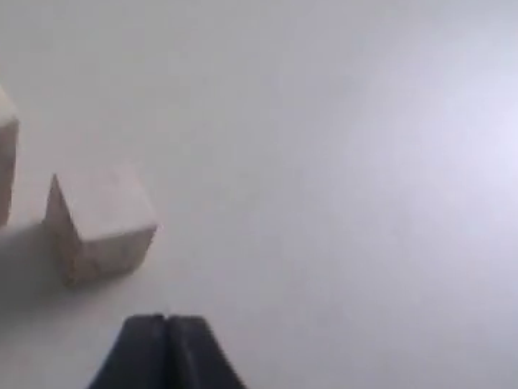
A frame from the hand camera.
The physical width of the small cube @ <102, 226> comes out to 5.2 centimeters.
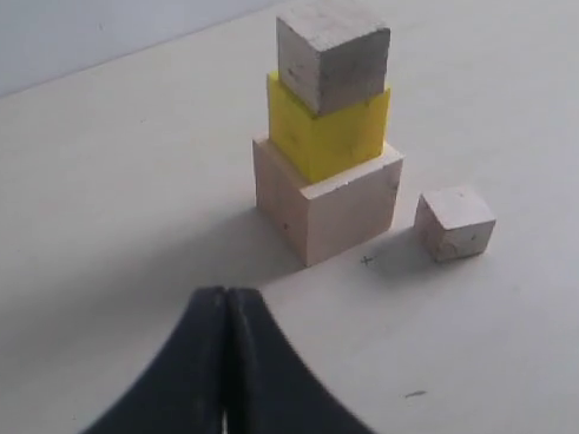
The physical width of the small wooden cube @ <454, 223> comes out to 5.6 centimeters.
